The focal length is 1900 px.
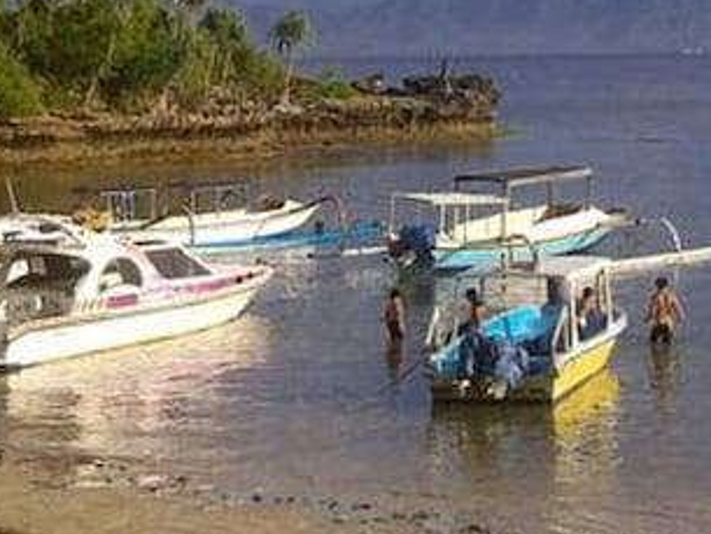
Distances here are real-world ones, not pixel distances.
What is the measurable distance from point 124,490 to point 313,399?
25.4 feet

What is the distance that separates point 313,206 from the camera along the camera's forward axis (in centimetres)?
5146

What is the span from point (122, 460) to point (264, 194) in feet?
152

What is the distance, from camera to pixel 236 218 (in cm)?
4927

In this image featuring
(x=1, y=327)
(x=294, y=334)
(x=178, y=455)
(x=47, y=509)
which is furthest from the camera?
(x=294, y=334)

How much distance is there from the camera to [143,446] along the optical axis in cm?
2336

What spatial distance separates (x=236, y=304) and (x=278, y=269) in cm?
1072

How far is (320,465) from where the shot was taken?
22416mm

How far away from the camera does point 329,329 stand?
3527 centimetres

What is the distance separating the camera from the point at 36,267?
3198cm

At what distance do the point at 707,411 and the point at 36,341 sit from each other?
10.3m

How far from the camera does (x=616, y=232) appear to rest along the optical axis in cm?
5680

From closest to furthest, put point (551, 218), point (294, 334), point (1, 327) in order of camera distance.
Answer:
point (1, 327), point (294, 334), point (551, 218)

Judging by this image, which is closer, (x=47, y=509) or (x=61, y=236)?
(x=47, y=509)

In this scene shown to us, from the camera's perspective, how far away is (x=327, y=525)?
707 inches

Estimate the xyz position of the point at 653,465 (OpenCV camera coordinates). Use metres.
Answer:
(3.46, 2.30, 22.49)

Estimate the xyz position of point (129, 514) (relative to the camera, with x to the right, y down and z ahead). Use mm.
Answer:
(-2131, 2321, 17941)

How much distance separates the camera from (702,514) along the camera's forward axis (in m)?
19.7

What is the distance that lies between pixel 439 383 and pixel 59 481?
23.2ft

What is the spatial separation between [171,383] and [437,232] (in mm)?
19086

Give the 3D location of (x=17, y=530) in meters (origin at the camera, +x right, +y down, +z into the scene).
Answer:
(-2.94, 2.29, 16.55)

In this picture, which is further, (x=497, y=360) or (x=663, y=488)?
(x=497, y=360)
